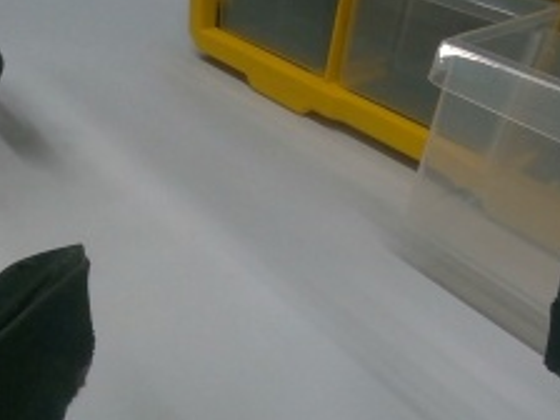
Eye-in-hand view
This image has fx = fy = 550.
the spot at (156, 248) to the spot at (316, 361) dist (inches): 3.5
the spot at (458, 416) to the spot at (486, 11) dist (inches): 7.3
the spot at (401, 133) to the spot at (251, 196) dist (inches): 3.9
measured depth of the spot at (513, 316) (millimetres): 221
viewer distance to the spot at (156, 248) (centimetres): 23.9
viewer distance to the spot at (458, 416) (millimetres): 185
